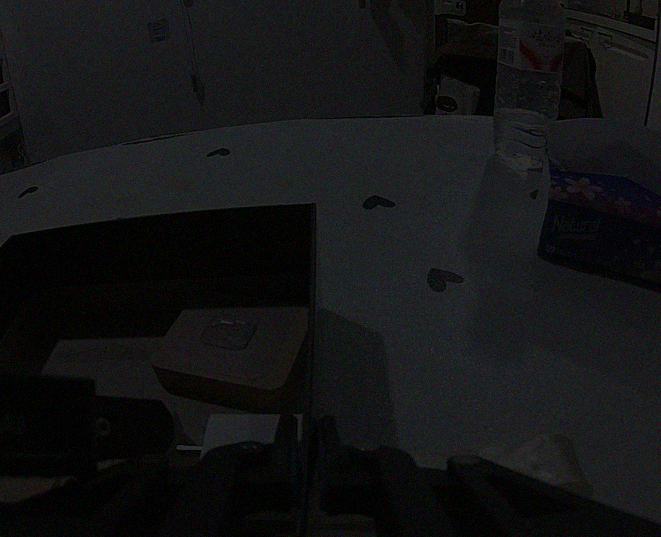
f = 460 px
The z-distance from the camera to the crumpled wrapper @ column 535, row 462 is 165 millimeters.
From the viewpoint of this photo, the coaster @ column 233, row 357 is 218 millimeters away.
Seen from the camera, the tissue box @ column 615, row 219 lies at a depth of 265 millimeters.
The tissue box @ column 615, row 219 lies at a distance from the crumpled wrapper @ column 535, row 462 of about 185 millimeters.
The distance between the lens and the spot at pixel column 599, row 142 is 280 millimeters.
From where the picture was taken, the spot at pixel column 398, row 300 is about 276 millimeters away.
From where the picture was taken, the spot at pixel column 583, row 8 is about 2131 millimeters away.
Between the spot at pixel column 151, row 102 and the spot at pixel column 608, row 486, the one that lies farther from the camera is the spot at pixel column 151, row 102.
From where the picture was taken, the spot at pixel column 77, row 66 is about 1002 millimeters away.
